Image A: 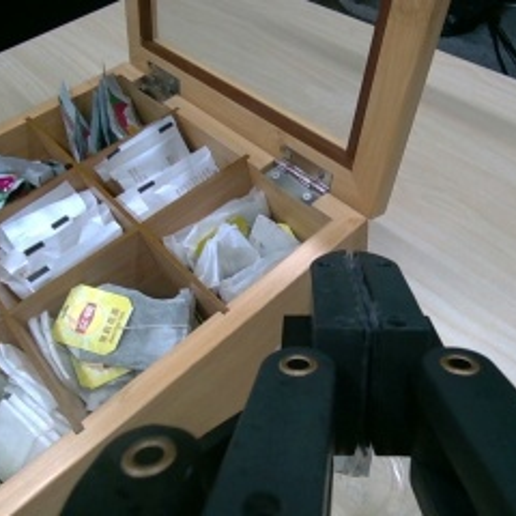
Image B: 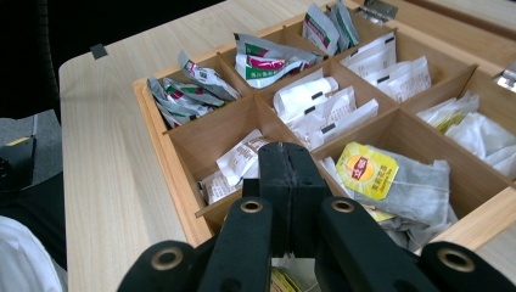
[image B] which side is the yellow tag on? right
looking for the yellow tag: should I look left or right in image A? left
